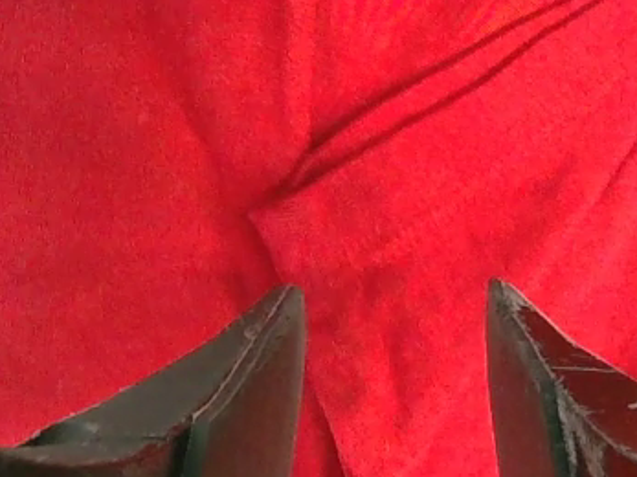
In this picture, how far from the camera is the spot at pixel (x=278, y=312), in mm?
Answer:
approximately 125 millimetres
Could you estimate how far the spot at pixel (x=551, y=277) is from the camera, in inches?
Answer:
approximately 8.4 inches
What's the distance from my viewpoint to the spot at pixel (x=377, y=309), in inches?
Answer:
approximately 7.5 inches
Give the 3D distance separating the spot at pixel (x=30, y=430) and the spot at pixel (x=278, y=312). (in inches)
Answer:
approximately 3.5 inches
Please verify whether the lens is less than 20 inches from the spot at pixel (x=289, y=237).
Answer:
yes
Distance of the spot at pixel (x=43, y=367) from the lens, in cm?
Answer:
approximately 17.3 centimetres
